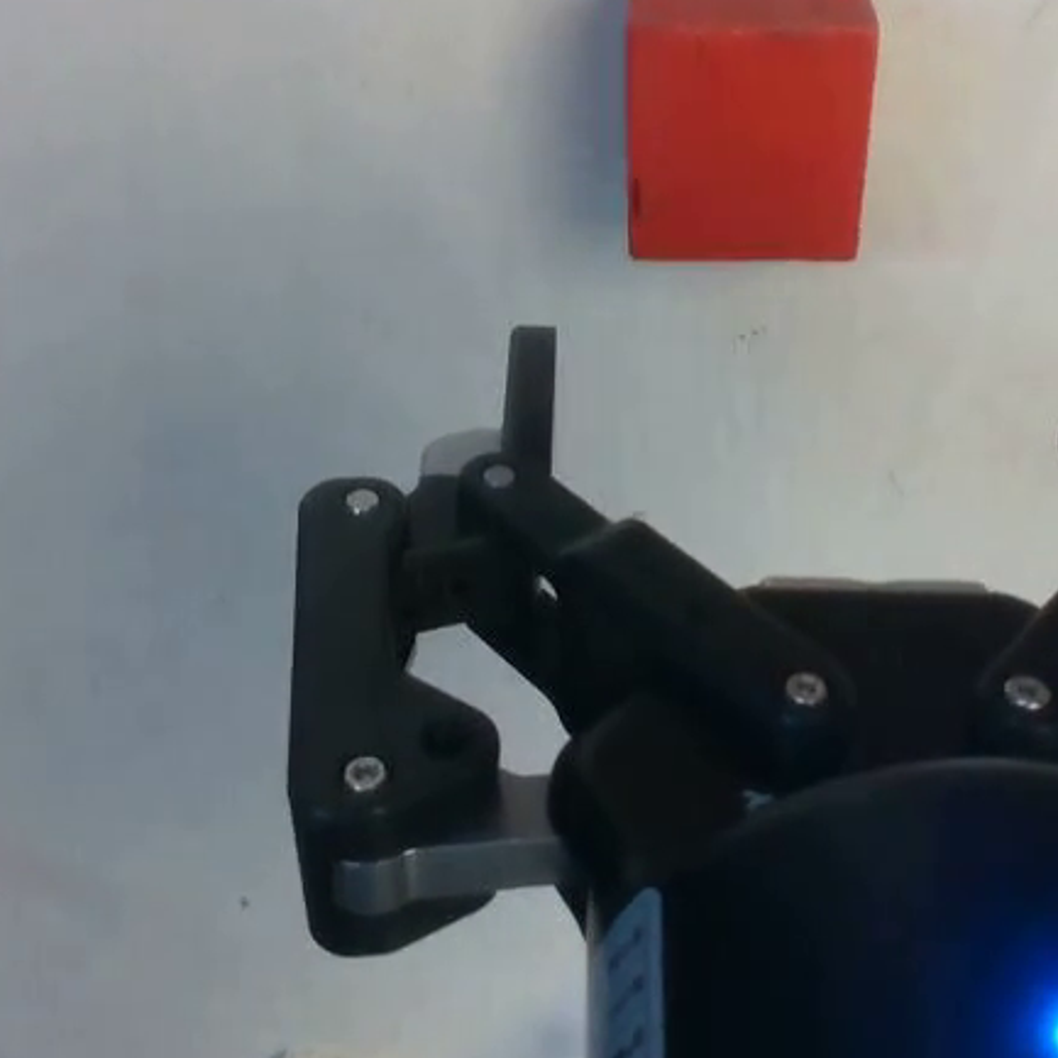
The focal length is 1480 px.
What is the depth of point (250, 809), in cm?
50.0
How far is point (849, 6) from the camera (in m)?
0.29
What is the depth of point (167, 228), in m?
0.37
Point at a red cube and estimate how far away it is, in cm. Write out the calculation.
Position in the image: (748, 54)
Endpoints: (626, 112), (871, 112)
Span in the image = 871 - 626 = 245 px
Physical span: about 4.8 cm
Depth = focal length * physical span / span in the image = 1480 * 4.8 / 245 = 29.0 cm
